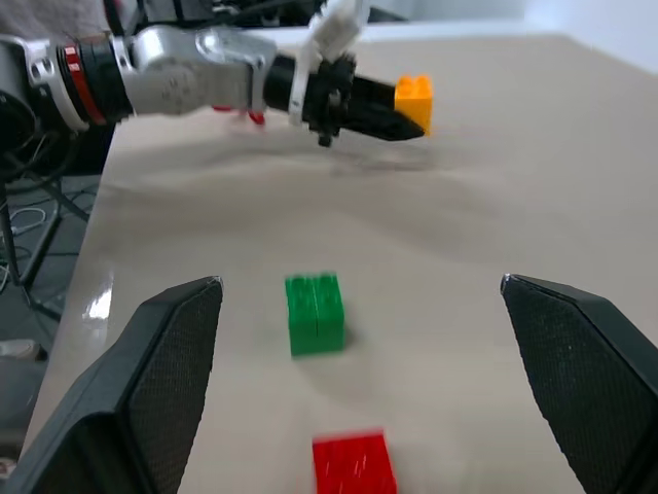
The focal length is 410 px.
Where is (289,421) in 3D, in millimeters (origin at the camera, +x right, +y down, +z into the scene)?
(-18, 88, 203)

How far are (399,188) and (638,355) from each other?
30.5cm

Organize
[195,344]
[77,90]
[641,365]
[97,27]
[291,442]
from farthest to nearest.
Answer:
[97,27] → [77,90] → [291,442] → [195,344] → [641,365]

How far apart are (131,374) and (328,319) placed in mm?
153

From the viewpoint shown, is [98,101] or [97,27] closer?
[98,101]

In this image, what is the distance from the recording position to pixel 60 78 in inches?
11.86

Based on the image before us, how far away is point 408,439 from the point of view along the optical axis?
0.195m

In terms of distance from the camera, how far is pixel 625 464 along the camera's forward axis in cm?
6.2

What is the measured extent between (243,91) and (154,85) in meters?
0.071

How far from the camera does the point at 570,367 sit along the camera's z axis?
0.076 meters

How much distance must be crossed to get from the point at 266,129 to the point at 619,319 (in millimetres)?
412

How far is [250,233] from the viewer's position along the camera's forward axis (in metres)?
0.312

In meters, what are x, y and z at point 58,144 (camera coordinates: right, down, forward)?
(-0.221, -0.083, 0.333)

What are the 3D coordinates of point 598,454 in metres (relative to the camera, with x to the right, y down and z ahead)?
(0.046, 0.035, 0.068)

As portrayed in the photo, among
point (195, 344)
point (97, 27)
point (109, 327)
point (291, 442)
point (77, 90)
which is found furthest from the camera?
point (97, 27)

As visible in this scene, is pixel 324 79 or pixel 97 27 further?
pixel 97 27

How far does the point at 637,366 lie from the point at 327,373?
7.00 inches

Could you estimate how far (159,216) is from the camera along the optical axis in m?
0.328

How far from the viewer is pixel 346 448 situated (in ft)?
0.513

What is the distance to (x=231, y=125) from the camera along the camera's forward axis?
44.8cm

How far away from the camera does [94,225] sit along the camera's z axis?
1.051 feet

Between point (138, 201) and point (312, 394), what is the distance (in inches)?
9.06
